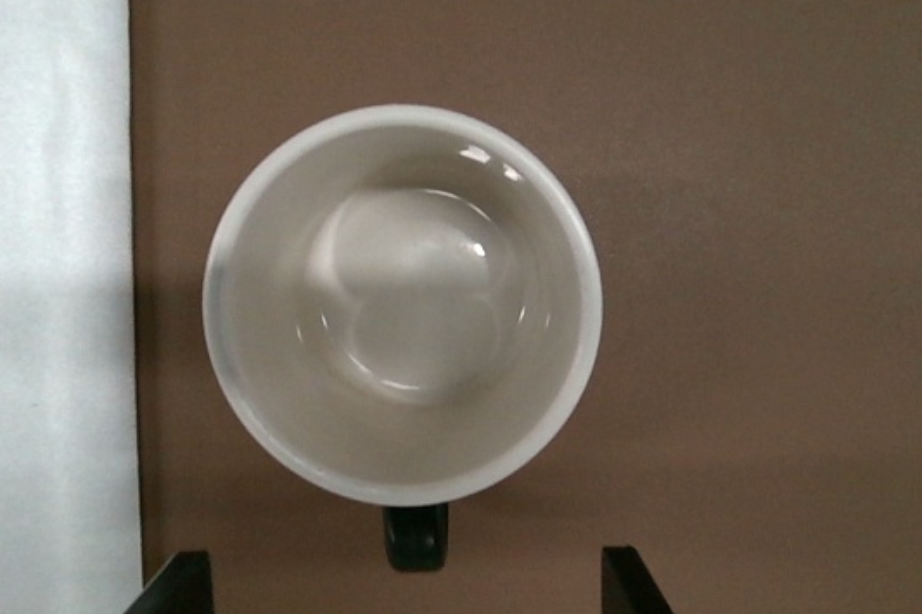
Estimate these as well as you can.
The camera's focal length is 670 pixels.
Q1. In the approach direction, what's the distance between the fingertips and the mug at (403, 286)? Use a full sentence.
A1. Moving straight along its axis, the tool tip reaches the level of the mug at (403, 286) after 82 millimeters.

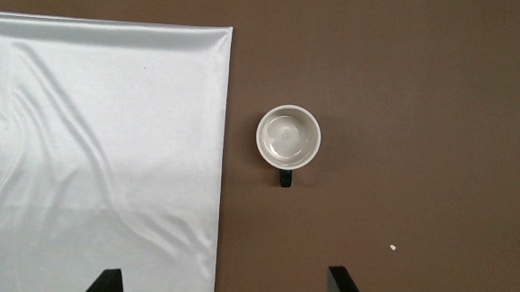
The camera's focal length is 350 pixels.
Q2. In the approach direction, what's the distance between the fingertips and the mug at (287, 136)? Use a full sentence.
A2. Moving straight along its axis, the tool tip reaches the level of the mug at (287, 136) after 430 millimeters.

